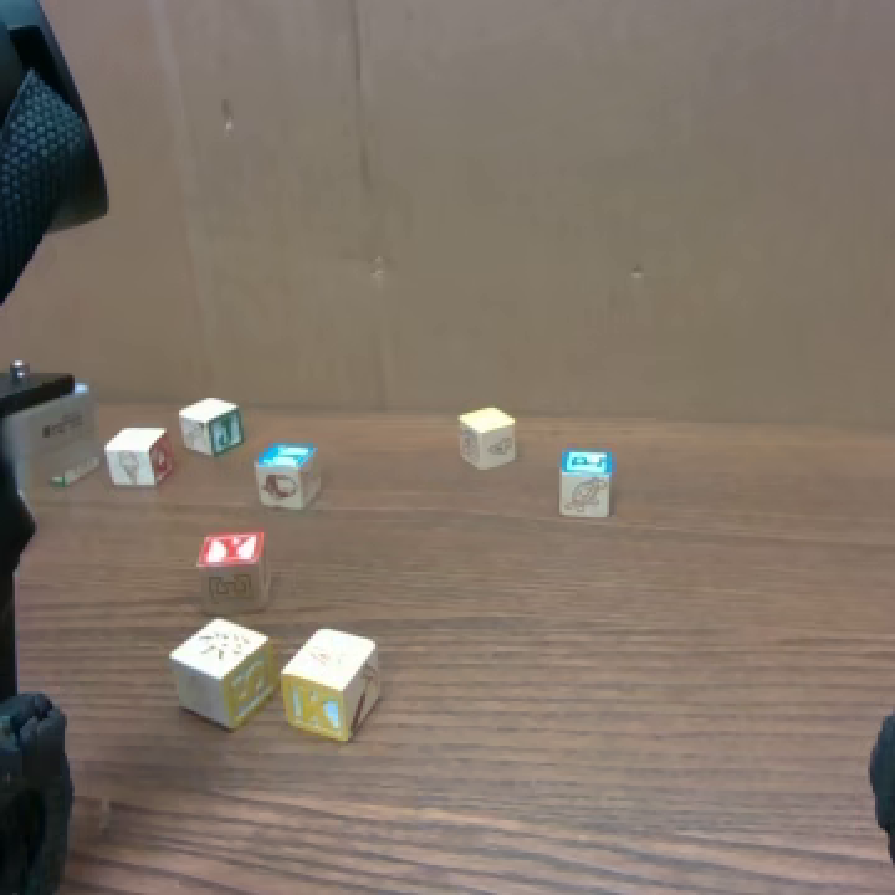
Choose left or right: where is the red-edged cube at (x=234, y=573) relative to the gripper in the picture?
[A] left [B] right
[A]
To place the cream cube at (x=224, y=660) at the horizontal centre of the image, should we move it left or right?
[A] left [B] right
[B]
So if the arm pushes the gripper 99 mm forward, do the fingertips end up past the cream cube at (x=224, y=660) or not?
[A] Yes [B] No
[B]
